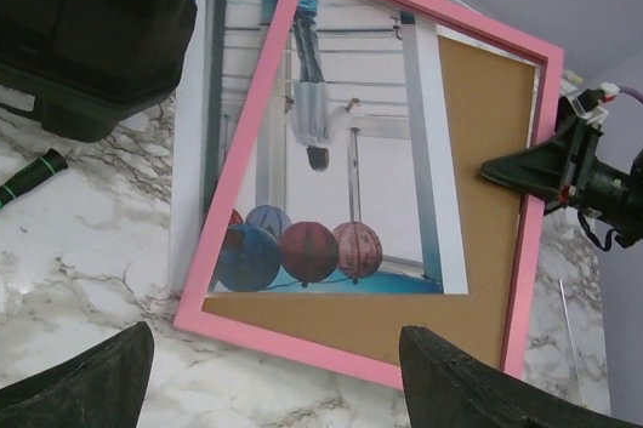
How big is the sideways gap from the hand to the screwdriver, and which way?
Left by 190 millimetres.
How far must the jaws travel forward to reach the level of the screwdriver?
Approx. 229 millimetres.
